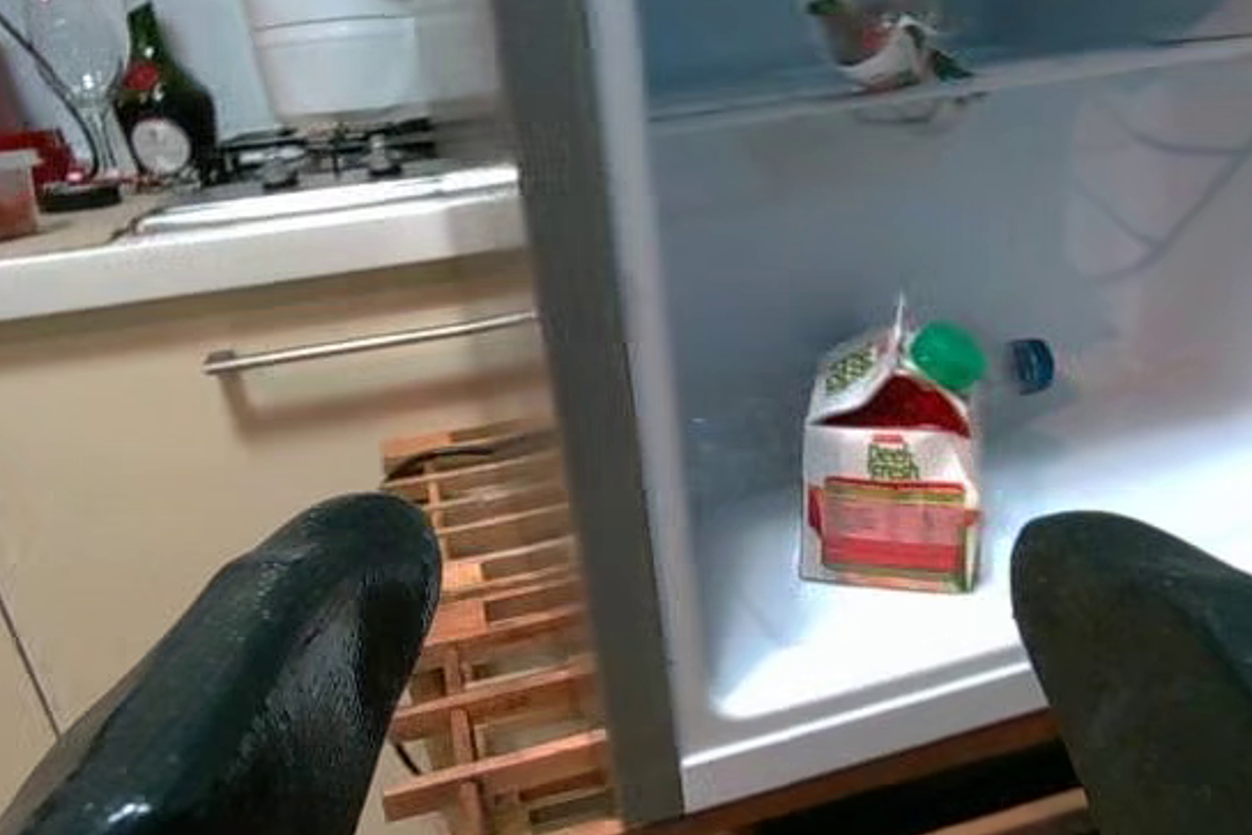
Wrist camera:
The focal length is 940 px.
the small carton real width (cm):
6.4
the small carton max extent (cm):
10.5
depth of the dark green bottle (cm):
96.9
line length the green cap at (947, 355) to the dark green bottle at (164, 106) (cm):
92.9
